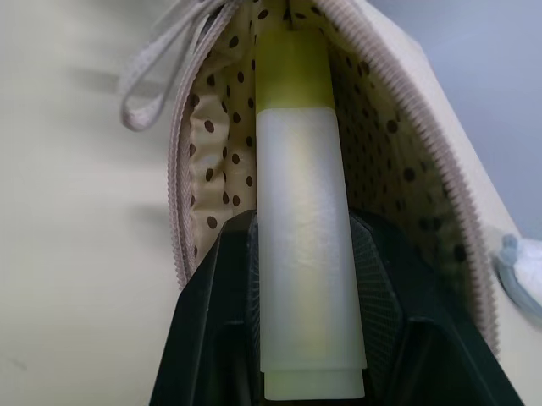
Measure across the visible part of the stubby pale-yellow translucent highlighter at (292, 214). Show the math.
Real size: about 2.3 cm
Endpoints: (258, 215), (348, 213)
Size in the image = sqrt((348 - 258)^2 + (215 - 213)^2) = 90 px
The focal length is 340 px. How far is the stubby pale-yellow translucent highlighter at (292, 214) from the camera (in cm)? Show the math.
Distance from the camera = focal length * real size / size in the image = 340 * 2.3 / 90 = 8.7 cm
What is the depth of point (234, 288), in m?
0.064
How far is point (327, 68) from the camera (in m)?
0.093
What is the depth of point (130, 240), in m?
0.145
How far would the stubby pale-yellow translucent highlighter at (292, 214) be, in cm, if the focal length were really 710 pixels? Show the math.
Distance from the camera = focal length * real size / size in the image = 710 * 2.3 / 90 = 18.1 cm
